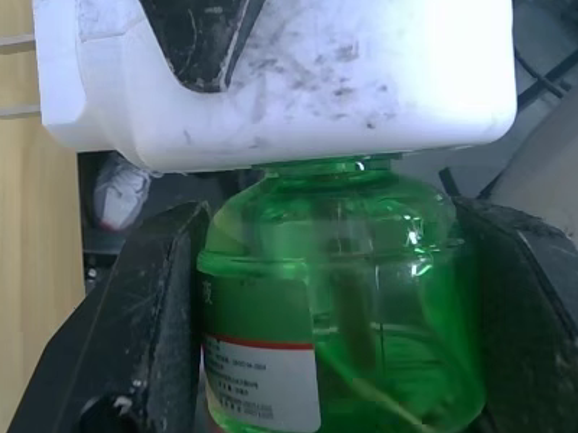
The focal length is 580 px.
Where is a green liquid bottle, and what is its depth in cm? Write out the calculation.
Location: (334, 321)
Opposite edges: (202, 324), (468, 296)
Size in the image = √((468 - 202)² + (324 - 296)²) = 267 px
True size ≈ 3.6 cm
Depth = focal length × true size / size in the image = 580 × 3.6 / 267 = 7.8 cm
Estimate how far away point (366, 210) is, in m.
0.073
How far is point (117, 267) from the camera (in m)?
0.072
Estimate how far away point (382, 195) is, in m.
0.076
